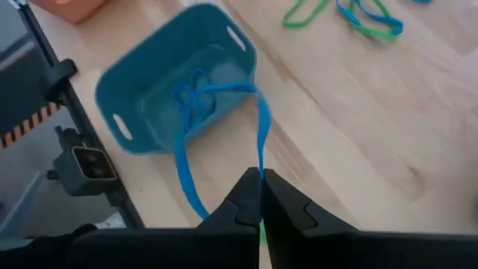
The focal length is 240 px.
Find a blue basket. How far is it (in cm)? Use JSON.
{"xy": [199, 41], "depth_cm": 27.6}
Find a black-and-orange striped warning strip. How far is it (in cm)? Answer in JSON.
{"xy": [48, 109], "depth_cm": 135.4}
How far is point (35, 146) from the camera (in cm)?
131.6
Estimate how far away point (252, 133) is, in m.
0.264
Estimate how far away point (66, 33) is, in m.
0.344
